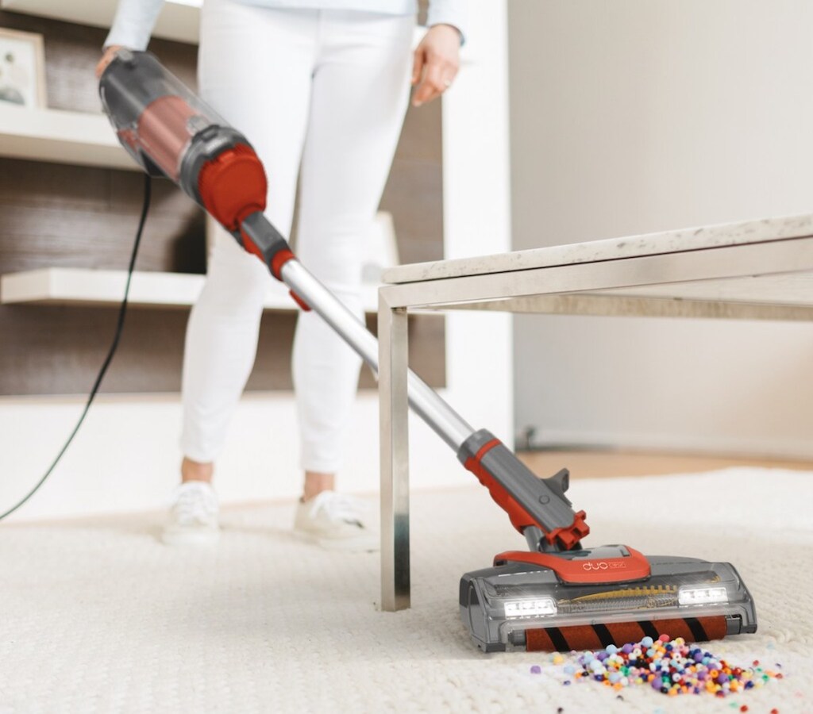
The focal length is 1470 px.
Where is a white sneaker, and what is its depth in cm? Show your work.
Position in the image: (335, 522)
Endpoints: (297, 508), (379, 540)
Size in the image = √((379 - 297)² + (540 - 508)²) = 88 px
Real size ≈ 13.6 cm
Depth = focal length × real size / size in the image = 1470 × 13.6 / 88 = 227.2 cm
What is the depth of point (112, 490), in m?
2.849
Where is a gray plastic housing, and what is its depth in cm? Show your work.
Position in the image: (597, 600)
Endpoints: (460, 607), (748, 592)
Size in the image = √((748 - 460)² + (607 - 592)²) = 288 px
Real size ≈ 29.7 cm
Depth = focal length × real size / size in the image = 1470 × 29.7 / 288 = 151.6 cm
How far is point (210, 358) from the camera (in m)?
2.307
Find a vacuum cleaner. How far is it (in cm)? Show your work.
Position in the image: (533, 503)
Endpoints: (109, 64), (689, 639)
Size in the image = √((689 - 109)² + (639 - 64)²) = 817 px
Real size ≈ 88.3 cm
Depth = focal length × real size / size in the image = 1470 × 88.3 / 817 = 158.9 cm
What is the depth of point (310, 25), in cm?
220.6
